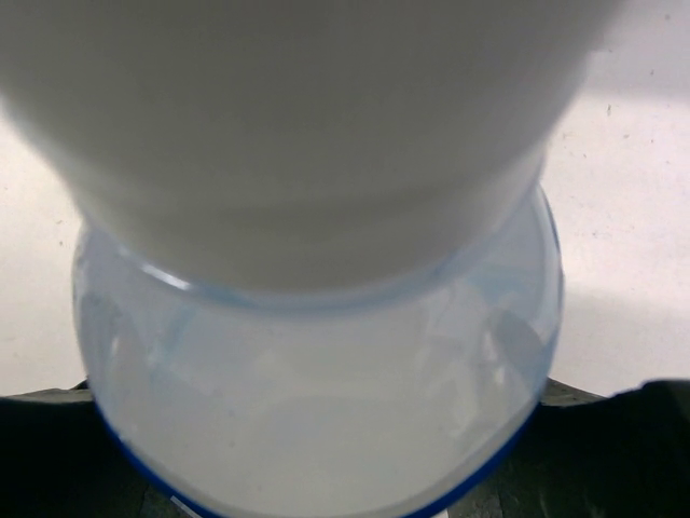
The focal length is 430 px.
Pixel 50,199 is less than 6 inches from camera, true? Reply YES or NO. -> NO
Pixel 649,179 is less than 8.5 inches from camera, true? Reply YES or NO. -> NO
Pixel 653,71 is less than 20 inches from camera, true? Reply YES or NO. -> YES
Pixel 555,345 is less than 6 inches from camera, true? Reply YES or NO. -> NO
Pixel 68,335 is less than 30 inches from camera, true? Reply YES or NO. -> YES
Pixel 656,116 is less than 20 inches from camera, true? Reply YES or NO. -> YES
